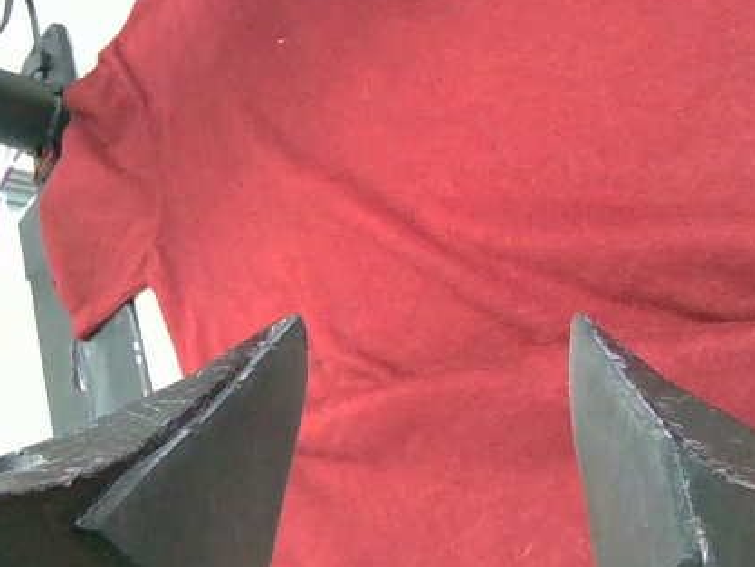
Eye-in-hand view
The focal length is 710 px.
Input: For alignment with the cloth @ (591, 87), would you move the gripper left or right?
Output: The answer is right.
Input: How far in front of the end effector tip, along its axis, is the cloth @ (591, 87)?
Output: Around 17.7 centimeters to go.
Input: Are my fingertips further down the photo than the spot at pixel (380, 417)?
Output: No.
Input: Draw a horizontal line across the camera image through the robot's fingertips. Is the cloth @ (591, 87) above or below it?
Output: The cloth @ (591, 87) appears above the robot's fingertips in the camera image.
